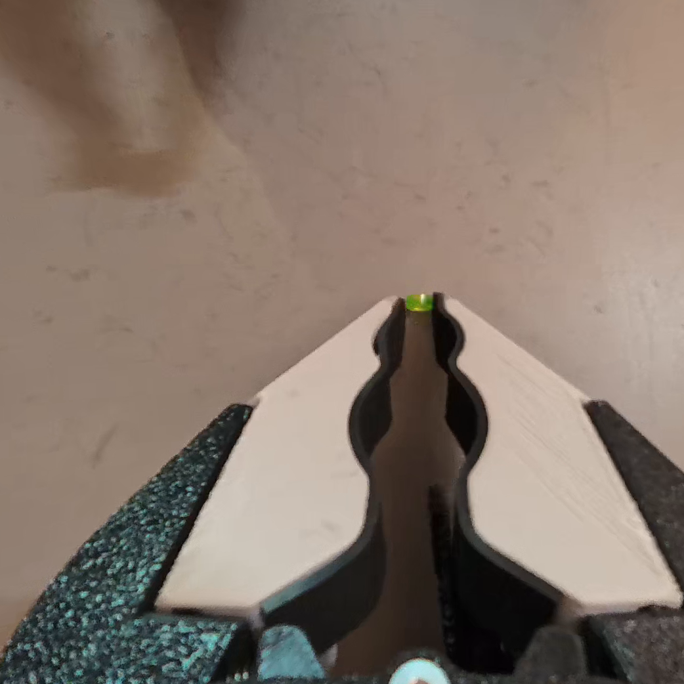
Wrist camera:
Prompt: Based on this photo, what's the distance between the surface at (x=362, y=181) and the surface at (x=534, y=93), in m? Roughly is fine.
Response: Roughly 0.06 m.

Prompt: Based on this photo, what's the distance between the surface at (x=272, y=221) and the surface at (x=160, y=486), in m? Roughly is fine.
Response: Roughly 0.10 m.

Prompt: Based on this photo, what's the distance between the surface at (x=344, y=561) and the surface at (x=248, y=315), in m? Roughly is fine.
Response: Roughly 0.10 m.

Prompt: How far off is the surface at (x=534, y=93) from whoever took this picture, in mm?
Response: About 165 mm from the camera.

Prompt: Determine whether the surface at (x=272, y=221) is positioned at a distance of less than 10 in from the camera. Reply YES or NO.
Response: YES

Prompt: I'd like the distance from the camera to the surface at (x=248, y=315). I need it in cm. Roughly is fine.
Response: Its depth is about 16 cm.

